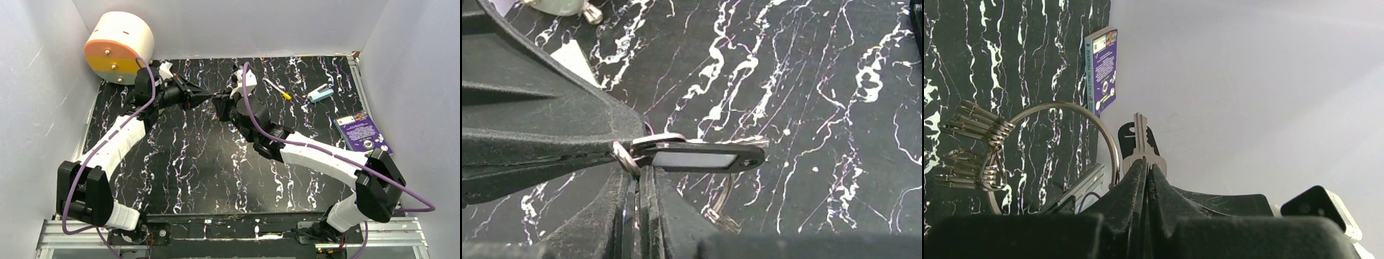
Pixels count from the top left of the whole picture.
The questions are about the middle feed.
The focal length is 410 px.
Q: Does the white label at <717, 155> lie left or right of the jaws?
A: right
